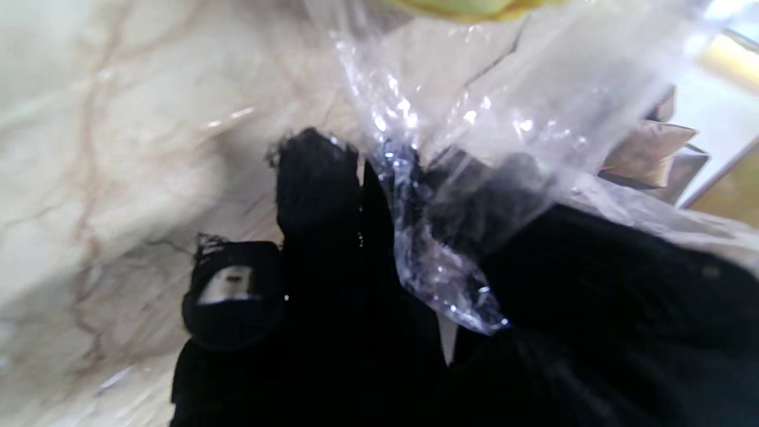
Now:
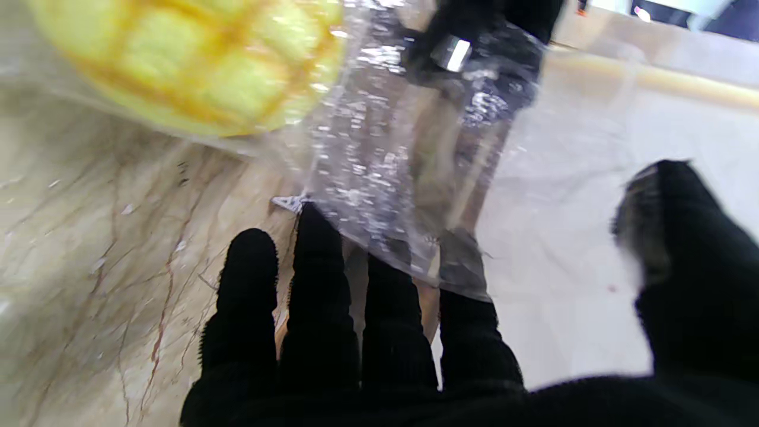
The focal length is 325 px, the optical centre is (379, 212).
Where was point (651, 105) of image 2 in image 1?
out of view
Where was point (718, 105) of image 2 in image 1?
out of view
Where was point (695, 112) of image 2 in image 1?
out of view
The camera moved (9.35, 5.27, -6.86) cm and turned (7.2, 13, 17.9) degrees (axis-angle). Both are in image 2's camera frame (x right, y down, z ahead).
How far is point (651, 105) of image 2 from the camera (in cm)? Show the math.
Same point in image 1: out of view, so can't triangulate
Depth by eye ≈ 77.4 cm
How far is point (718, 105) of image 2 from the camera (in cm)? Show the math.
Same point in image 1: out of view, so can't triangulate
Depth by eye ≈ 76.0 cm
